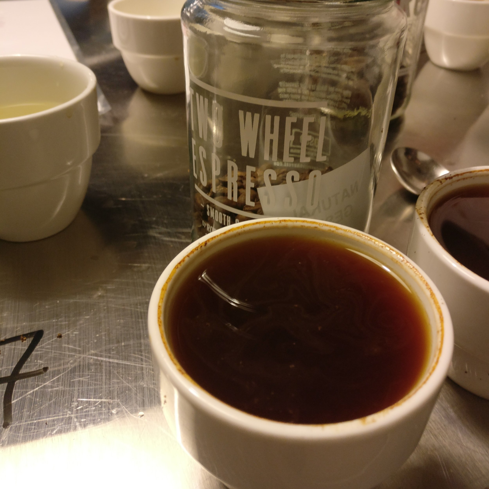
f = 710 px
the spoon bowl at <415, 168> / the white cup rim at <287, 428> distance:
266 mm
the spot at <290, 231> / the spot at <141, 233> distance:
143 mm
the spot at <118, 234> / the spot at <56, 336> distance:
87 mm
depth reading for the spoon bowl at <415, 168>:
450 mm
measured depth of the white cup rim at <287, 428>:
225 mm
